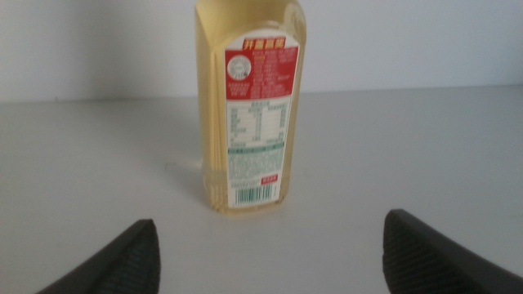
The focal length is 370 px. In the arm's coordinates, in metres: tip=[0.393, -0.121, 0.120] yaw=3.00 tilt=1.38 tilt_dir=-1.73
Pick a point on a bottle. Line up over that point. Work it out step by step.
Bottle: pixel (251, 35)
Where the gripper would land: below the image
Gap right in the image ≈ -0.012 m
Gap up in the image ≈ 0.113 m
Image right, in the arm's axes = (cos(yaw), sin(yaw)) = (cos(3.00), sin(3.00)) = (-0.990, 0.141)
Image up, in the arm's axes = (-sin(yaw), cos(yaw)) = (-0.141, -0.990)
Move = gap right × image right + gap up × image up = -0.012 × (-0.990, 0.141) + 0.113 × (-0.141, -0.990) = (-0.004, -0.114) m
Goal = tip + move = (0.393, -0.121) + (-0.004, -0.114) = (0.389, -0.235) m
Distance to move = √((-0.004)² + (-0.114)²) = 0.114 m
Lined up to begin with (within 0.02 m)? 0.114 ≥ 0.02, so no
